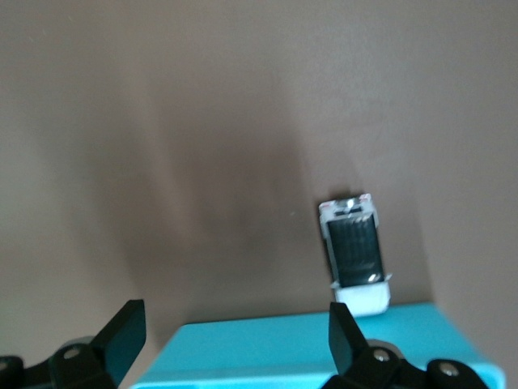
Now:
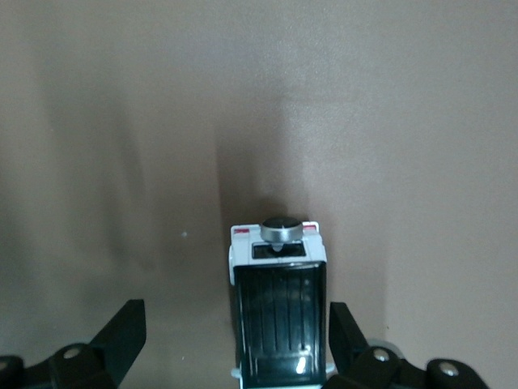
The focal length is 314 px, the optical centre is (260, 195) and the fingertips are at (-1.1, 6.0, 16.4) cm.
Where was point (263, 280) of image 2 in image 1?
[341, 227]
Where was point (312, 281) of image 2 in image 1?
[369, 224]
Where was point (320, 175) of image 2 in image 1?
[367, 167]
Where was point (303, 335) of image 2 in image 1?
[368, 255]
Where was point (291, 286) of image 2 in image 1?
[357, 228]
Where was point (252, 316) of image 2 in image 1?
[337, 247]
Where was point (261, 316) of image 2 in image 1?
[343, 246]
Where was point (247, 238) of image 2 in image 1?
[330, 208]
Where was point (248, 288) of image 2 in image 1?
[333, 232]
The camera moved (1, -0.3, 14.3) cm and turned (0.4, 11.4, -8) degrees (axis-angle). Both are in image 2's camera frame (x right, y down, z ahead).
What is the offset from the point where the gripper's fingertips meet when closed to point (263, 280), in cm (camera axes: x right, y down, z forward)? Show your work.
Match in image 1: (341, 227)
Lens distortion: small
Corrected for the turn = (341, 227) rotated by (-0.4, -11.4, 8) degrees = (272, 235)
Shift in y = 235 − 280 = -45 px
Pixels from centre = 235 − 195 = 40 px
Depth = (focal length × move down − pixels from centre × move ahead) ÷ shift = (314 × (-0.3) − 40 × 14.3) ÷ (-45) = (-94.2 − 572) ÷ (-45) = -666.2 ÷ (-45) = 14.8 cm
Right of the camera = (x − centre x) × depth ÷ focal length = (263 − 260) × 14.8 ÷ 314 = 0.1 cm
Down from the camera = (y − centre y) × depth ÷ focal length = (280 − 195) × 14.8 ÷ 314 = 4.0 cm
From the fingertips = (right, down, depth) − fingertips = (0.1, 4.0, 14.8) − (-1.1, 6.0, 16.4) = (1.2, -2.0, -1.6) cm
Is that point where the fingertips would close? no
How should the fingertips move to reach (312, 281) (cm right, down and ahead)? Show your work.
Match in image 1: (369, 224)
Lens distortion: small
Corrected for the turn = (369, 224) rotated by (-0.4, -11.4, 8) degrees = (298, 235)
Shift in y = 235 − 281 = -46 px
Pixels from centre = 235 − 195 = 40 px
Depth = (focal length × move down − pixels from centre × move ahead) ÷ shift = (314 × (-0.3) − 40 × 14.3) ÷ (-46) = (-94.2 − 572) ÷ (-46) = -666.2 ÷ (-46) = 14.5 cm
Right of the camera = (x − centre x) × depth ÷ focal length = (312 − 260) × 14.5 ÷ 314 = 2.4 cm
Down from the camera = (y − centre y) × depth ÷ focal length = (281 − 195) × 14.5 ÷ 314 = 4.0 cm
From the fingertips = (right, down, depth) − fingertips = (2.4, 4.0, 14.5) − (-1.1, 6.0, 16.4) = (3.5, -2.0, -1.9) cm
Is that point where the fingertips would close? no
